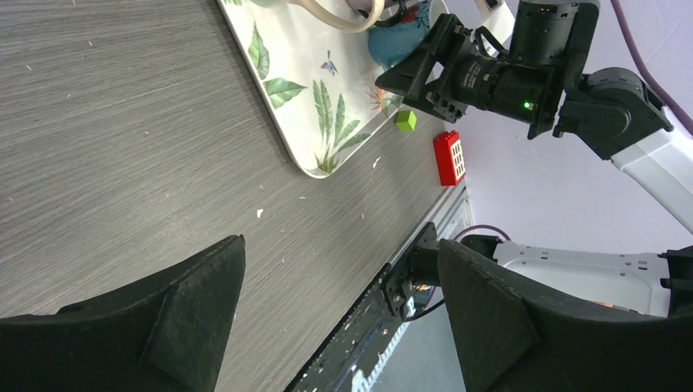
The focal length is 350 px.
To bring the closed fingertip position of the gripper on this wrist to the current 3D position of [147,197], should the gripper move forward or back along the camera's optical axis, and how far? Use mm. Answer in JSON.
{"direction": "forward", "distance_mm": 130}

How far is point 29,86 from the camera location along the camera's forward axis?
0.735ft

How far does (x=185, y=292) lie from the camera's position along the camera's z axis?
9.3 cm

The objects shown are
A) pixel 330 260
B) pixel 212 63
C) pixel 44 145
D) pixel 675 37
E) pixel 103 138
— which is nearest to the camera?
pixel 44 145

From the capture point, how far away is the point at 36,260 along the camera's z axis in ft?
0.74

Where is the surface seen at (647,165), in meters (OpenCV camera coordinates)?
(0.290, -0.032, 0.336)

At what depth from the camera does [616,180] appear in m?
0.66

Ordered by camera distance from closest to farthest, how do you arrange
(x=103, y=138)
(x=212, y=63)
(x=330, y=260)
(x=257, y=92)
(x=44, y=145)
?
(x=44, y=145) → (x=103, y=138) → (x=212, y=63) → (x=257, y=92) → (x=330, y=260)

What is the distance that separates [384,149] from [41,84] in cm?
42.2

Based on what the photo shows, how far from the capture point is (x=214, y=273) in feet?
0.37

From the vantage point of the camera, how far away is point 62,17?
0.780ft

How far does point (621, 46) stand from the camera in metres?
0.56

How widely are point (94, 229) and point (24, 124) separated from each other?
7.9cm

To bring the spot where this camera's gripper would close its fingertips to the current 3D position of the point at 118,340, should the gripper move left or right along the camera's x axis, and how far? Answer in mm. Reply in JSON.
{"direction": "left", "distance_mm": 41}

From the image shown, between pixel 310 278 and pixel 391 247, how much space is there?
18.7 centimetres

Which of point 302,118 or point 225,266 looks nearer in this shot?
point 225,266

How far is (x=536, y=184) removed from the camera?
74.7cm

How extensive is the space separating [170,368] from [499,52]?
16.82 inches

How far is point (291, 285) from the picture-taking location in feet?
1.32

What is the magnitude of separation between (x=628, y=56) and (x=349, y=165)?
0.49m

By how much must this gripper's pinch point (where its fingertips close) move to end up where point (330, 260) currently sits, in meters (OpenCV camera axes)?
(-0.018, 0.062, 0.306)

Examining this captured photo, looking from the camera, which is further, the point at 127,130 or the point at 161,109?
the point at 161,109

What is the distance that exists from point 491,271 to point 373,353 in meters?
0.47

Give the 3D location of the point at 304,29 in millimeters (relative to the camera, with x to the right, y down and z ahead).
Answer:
(-49, -198, 413)

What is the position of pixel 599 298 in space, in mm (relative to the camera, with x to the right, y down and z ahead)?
(313, 124, 433)

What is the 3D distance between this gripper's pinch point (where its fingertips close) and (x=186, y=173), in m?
0.21

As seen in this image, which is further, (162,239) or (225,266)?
(162,239)
